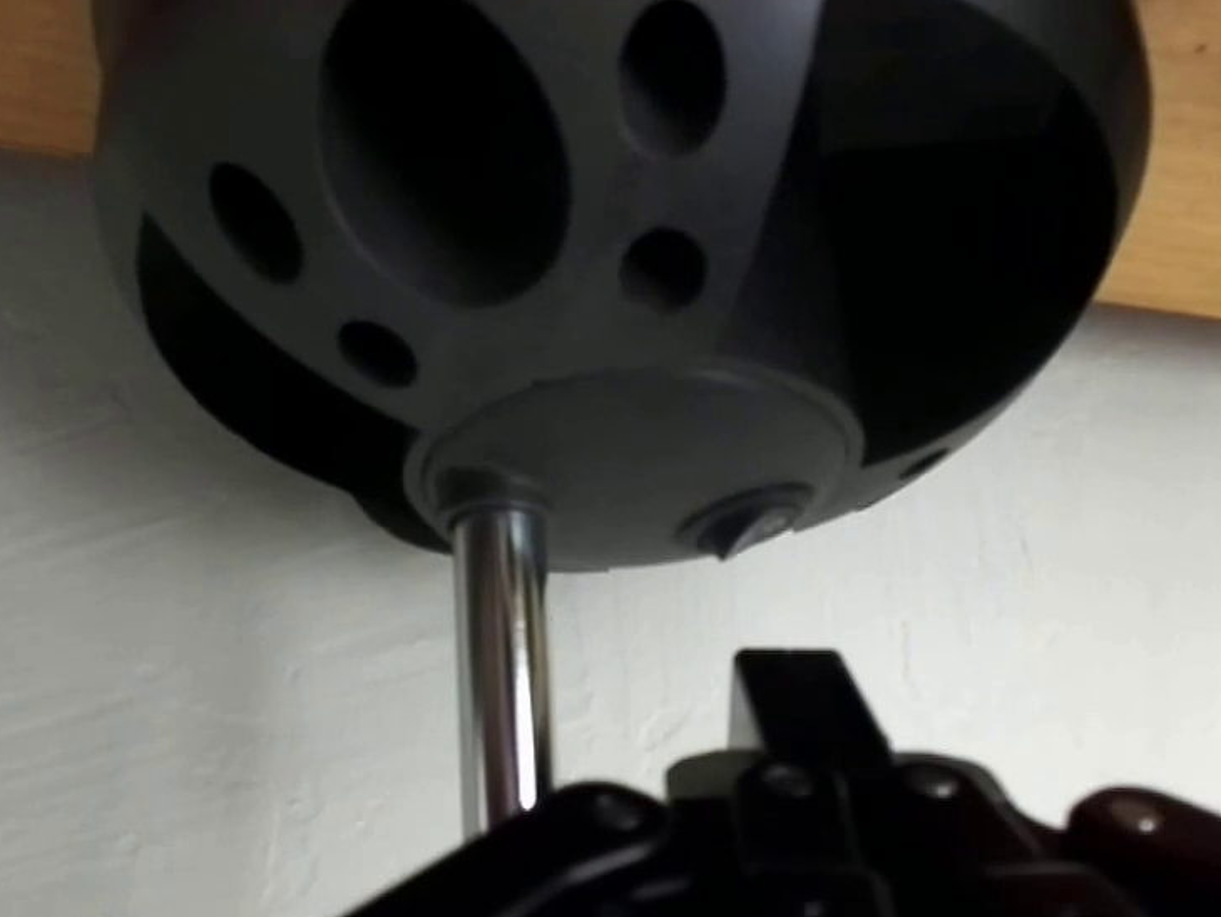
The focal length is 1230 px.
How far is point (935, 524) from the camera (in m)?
0.309
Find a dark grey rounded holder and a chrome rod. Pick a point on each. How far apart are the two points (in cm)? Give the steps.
Dark grey rounded holder: at (634, 444), depth ≈ 17.2 cm
Chrome rod: at (500, 661), depth ≈ 17.4 cm
Offset in the image plane ≈ 3.6 cm
Depth offset = 17.4 − 17.2 = 0.2 cm
Distance = √(offset in the image plane² + depth offset²) = √(3.6² + 0.2²) = 3.6 cm
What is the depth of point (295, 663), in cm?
25.7
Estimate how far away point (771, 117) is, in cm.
13.8
